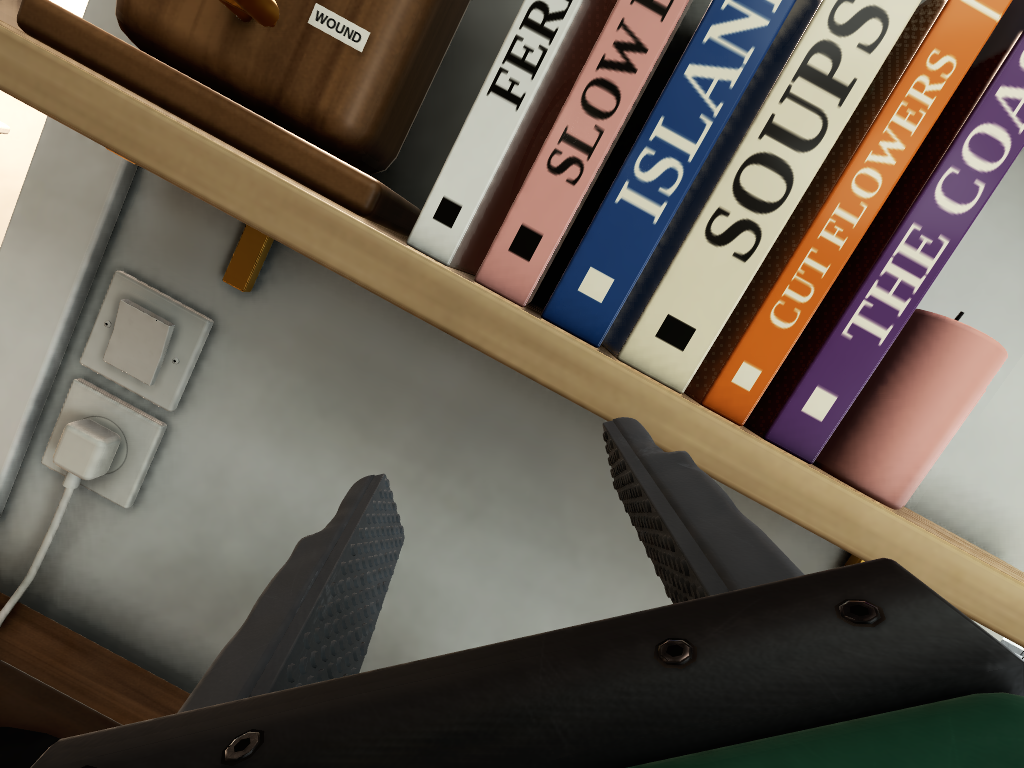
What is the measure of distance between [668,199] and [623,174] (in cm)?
2.2

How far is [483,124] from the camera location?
238mm

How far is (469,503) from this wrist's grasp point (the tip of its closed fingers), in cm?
28.9

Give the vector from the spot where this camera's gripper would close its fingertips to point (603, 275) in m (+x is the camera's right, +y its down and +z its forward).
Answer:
(0.044, -0.079, 0.062)

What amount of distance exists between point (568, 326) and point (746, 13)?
0.144m

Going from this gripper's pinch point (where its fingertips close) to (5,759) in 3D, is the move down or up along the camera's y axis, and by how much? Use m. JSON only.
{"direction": "down", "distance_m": 0.182}

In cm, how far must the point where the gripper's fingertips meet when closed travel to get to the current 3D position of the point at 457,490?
28.7

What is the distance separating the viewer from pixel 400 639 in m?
0.485

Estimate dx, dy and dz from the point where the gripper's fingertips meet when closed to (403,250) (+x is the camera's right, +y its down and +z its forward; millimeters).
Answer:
(-43, -88, 54)

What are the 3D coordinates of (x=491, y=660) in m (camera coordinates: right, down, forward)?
(-0.002, 0.034, 0.068)

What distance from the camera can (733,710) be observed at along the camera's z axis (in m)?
0.054

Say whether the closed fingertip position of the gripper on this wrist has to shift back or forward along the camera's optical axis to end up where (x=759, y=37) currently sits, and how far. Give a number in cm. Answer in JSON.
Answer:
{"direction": "forward", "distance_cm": 4.4}

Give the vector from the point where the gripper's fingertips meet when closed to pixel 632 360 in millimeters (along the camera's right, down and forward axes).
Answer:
(57, -42, 65)

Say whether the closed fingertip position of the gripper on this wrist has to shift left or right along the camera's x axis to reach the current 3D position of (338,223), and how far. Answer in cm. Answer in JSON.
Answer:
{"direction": "left", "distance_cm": 7.0}

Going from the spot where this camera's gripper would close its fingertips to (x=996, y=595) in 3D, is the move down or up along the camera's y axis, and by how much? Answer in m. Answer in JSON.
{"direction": "down", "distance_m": 0.059}

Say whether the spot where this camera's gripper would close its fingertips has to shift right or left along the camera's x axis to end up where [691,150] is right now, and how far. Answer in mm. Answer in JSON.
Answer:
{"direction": "right", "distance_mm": 79}

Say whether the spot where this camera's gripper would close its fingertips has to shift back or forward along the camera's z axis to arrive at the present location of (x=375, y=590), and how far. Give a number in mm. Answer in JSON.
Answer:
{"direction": "back", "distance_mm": 37}

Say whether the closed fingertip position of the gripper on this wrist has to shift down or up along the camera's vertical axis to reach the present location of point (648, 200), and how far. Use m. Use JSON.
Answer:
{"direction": "up", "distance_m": 0.110}

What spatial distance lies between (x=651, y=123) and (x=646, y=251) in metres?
0.052

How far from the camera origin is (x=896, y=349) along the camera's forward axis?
0.254 meters
